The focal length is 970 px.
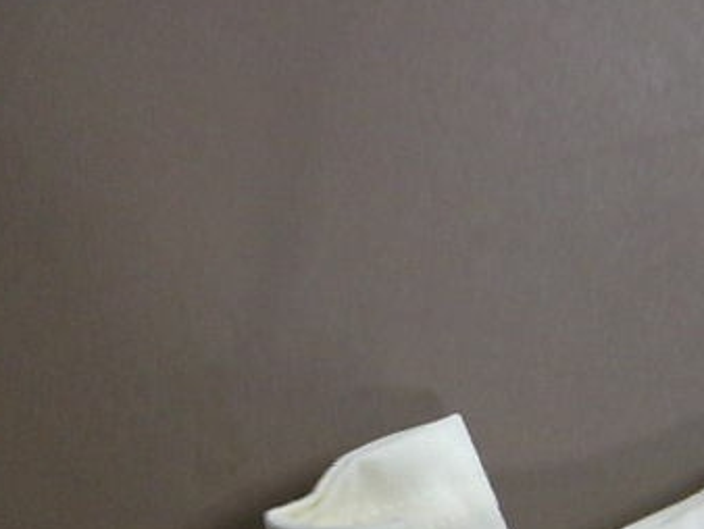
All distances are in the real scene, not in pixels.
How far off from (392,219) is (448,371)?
0.034 m

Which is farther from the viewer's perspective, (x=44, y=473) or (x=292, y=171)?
(x=292, y=171)

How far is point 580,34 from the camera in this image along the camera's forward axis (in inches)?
8.90

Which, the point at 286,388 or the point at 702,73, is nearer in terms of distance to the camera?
the point at 286,388

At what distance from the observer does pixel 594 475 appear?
8.13 inches

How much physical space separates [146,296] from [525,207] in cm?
8.4

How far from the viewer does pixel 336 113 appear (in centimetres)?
20.9

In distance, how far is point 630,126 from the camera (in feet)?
0.736

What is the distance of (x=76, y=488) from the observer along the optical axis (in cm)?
17.9

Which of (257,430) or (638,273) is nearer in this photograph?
(257,430)

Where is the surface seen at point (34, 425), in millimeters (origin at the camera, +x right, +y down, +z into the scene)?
(-60, 30, 179)

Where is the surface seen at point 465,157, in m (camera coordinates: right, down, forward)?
(0.024, -0.023, 0.214)

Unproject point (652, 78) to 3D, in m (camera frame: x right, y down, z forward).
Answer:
(0.068, -0.042, 0.228)

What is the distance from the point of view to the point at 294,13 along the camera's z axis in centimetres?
21.1

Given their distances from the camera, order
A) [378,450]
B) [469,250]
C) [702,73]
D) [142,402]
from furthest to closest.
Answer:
1. [702,73]
2. [469,250]
3. [142,402]
4. [378,450]

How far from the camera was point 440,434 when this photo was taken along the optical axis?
0.554 ft

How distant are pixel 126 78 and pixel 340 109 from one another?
0.045 meters

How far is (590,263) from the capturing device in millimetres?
215

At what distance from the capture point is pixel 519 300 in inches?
8.25

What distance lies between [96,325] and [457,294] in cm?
7.5

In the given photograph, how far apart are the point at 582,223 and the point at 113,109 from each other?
0.103 meters

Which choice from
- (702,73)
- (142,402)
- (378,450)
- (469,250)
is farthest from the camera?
(702,73)
